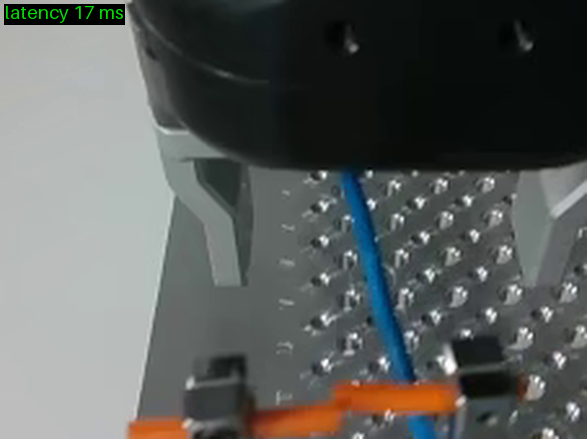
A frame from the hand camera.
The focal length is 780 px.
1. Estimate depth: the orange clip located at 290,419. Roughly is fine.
About 8 centimeters from the camera.
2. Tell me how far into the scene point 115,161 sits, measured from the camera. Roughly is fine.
39 centimeters or so.
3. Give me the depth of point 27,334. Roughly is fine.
About 32 centimeters from the camera.
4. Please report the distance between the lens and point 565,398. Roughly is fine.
About 26 centimeters.
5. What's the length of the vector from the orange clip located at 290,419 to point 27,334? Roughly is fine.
It's about 27 centimeters.
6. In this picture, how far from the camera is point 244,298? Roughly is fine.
Maybe 30 centimeters.
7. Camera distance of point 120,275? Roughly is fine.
It's roughly 34 centimeters from the lens.
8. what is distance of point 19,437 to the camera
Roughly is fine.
29 centimeters, roughly.
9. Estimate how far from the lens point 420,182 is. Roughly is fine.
Estimated at 33 centimeters.
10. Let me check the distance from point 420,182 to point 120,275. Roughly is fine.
Roughly 13 centimeters.
